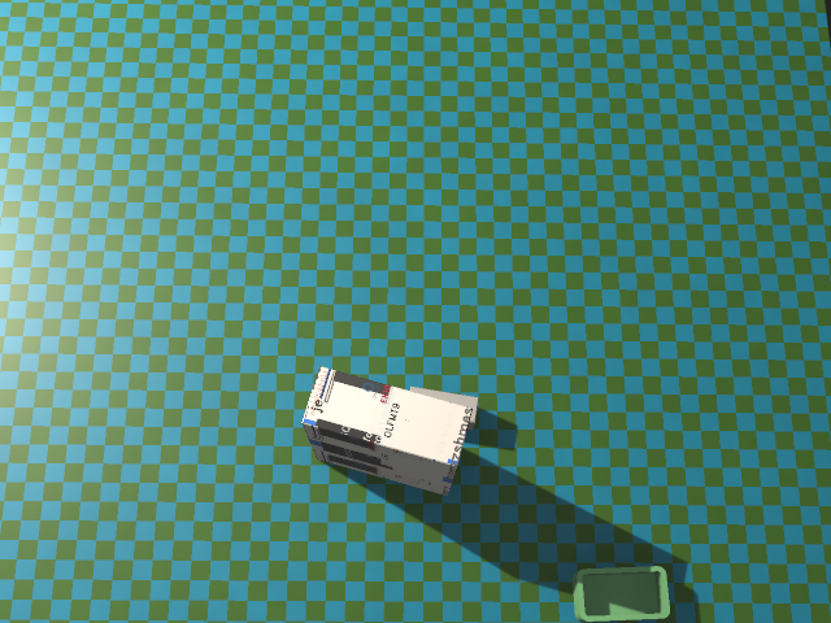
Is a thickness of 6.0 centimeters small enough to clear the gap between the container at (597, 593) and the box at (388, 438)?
Yes

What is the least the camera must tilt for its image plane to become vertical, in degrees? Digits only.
73

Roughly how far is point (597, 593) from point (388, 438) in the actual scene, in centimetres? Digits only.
25.6

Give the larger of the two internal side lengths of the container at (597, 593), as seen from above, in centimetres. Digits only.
6.6

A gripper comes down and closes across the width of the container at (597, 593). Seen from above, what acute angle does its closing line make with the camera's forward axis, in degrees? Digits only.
2

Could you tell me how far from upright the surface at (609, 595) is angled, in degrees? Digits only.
90

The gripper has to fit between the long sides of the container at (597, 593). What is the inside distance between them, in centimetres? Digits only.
3.4

